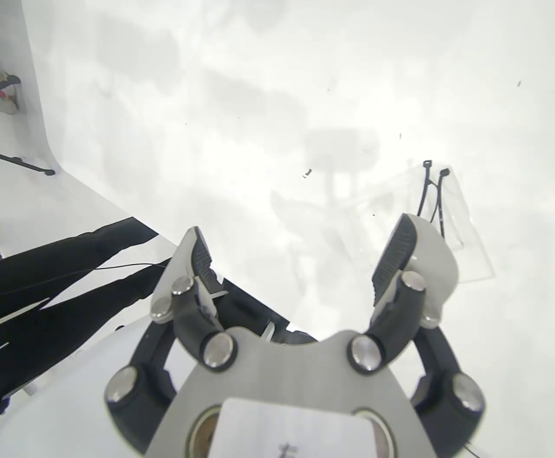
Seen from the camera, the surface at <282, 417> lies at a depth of 5 centimeters.
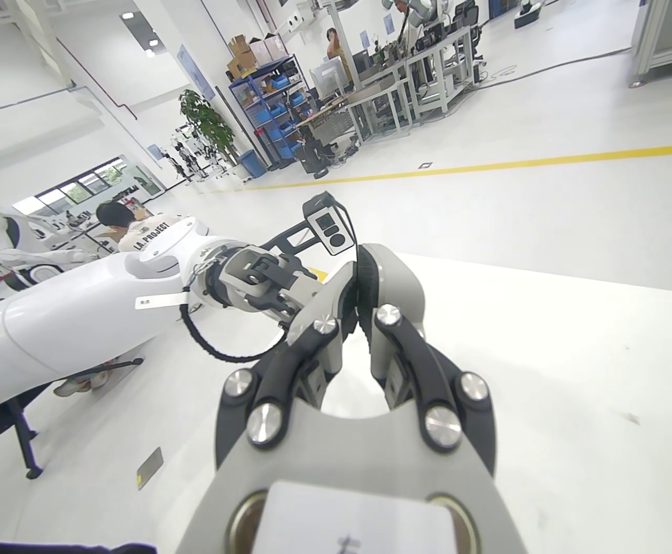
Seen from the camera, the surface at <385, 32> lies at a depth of 414 centimeters.
